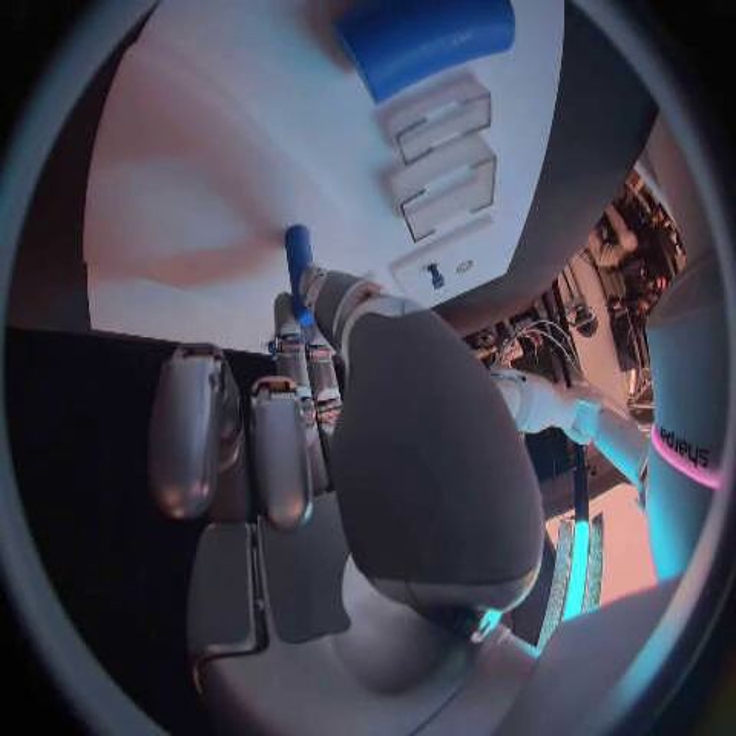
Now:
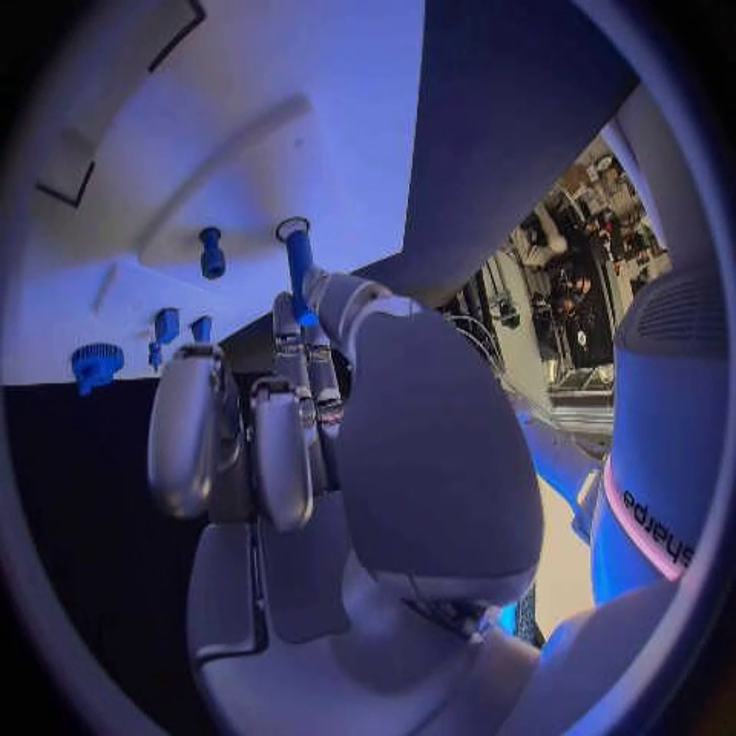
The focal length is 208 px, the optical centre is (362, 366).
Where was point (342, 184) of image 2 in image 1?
[491, 245]
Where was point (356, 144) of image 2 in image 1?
[502, 230]
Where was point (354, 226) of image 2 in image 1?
[488, 262]
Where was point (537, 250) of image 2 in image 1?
[609, 249]
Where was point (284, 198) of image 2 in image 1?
[468, 252]
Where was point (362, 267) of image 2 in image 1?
[482, 284]
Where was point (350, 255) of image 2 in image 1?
[480, 277]
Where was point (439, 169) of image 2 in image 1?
[532, 230]
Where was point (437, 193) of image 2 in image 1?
[530, 240]
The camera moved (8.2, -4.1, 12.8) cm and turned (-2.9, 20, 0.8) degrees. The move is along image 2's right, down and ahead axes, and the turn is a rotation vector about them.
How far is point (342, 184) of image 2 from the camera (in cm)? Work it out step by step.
Same point in image 1: (491, 245)
Lens distortion: too large to triangulate
Estimated depth ≈ 10.1 cm
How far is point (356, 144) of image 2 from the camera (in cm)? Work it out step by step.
Same point in image 1: (502, 230)
Lens distortion: too large to triangulate
Estimated depth ≈ 7.9 cm
